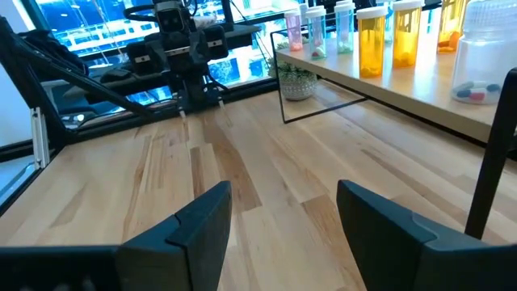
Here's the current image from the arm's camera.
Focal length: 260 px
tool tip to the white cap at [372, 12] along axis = 16.0 centimetres
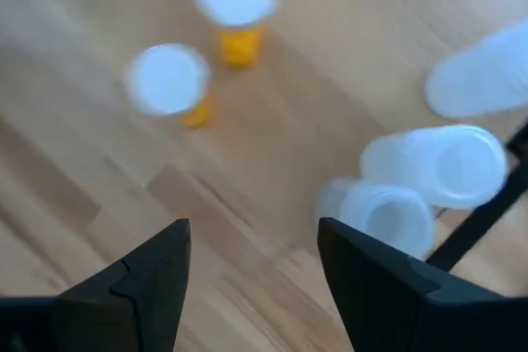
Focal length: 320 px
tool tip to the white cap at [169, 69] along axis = 2.7 centimetres
